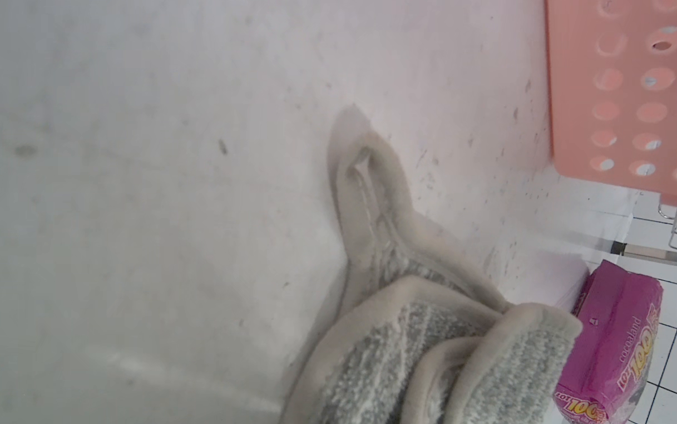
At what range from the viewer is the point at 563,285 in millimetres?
335

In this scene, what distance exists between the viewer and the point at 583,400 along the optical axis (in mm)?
351

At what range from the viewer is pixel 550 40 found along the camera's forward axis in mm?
159

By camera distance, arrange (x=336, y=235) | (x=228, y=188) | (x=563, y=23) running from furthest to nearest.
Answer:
(x=563, y=23), (x=336, y=235), (x=228, y=188)

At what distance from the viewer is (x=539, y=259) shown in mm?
251

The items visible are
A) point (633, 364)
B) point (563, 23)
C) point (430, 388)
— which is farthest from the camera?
point (633, 364)

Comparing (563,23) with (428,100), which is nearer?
(428,100)

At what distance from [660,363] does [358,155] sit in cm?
69.7

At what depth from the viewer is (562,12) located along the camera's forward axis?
0.15 metres

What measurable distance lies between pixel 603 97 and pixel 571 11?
3.6 cm

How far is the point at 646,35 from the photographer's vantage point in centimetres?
13.9

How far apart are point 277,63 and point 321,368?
0.201 ft

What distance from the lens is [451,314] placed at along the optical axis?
115mm

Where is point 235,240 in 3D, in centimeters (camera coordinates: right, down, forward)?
(-1.9, 0.5, 6.7)

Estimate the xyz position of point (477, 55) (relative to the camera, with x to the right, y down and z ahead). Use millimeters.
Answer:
(41, -44, 123)

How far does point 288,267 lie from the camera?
0.08 m

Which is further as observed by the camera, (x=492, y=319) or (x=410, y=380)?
(x=492, y=319)

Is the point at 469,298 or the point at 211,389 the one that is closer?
the point at 211,389

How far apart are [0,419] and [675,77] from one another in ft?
0.65

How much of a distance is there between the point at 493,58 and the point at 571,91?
0.06 m

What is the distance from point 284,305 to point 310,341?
15 mm

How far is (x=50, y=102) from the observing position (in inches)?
1.65

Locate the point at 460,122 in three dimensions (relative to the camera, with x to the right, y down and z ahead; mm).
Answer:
(37, -26, 125)
